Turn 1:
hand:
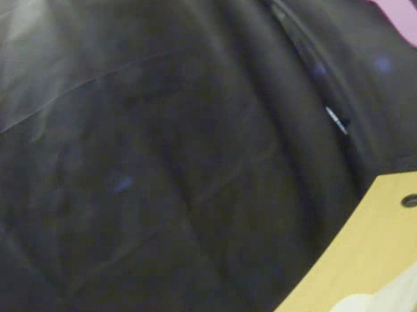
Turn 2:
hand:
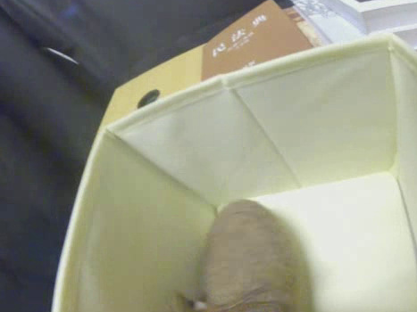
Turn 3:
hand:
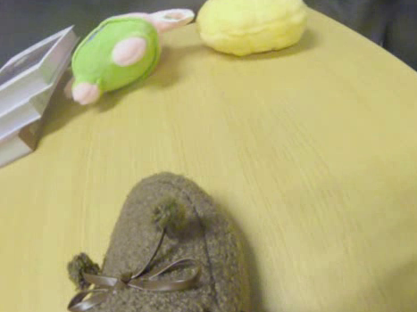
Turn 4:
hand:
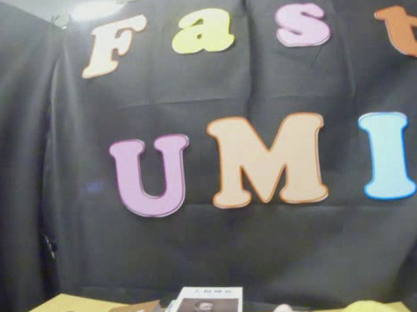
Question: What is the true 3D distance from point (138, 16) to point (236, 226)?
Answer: Approximately 1.088m.

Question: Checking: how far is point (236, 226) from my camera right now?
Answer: Somewhere near 0.913m.

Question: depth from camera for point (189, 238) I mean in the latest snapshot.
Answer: 0.950m or so.

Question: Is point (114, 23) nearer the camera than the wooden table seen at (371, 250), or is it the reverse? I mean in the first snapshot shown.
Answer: Pretty sure it's the wooden table seen at (371, 250).

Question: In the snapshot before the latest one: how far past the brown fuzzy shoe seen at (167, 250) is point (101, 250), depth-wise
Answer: About 0.088m.

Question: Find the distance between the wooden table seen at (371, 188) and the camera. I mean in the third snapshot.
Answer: It's roughly 0.209m from the lens.

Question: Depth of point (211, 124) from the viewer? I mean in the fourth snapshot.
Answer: It's roughly 0.972m from the lens.

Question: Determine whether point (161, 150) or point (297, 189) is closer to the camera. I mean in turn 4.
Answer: Point (297, 189) is closest.

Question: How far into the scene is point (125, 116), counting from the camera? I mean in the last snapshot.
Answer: Close to 1.075m.

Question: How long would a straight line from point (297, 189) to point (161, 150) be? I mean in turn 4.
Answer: The distance is about 0.482m.

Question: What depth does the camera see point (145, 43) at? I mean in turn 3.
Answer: Somewhere near 0.351m.

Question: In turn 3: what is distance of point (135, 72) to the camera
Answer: The depth is 0.401m.

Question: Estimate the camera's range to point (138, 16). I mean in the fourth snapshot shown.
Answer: That's 1.142m.

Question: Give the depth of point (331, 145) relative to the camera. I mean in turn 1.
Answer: The camera is 0.864m from point (331, 145).

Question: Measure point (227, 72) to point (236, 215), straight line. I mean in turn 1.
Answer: Straight line: 0.435m.

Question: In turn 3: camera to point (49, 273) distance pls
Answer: It's roughly 0.233m from the lens.

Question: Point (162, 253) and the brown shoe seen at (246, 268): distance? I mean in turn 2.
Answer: Somewhere around 0.064m.

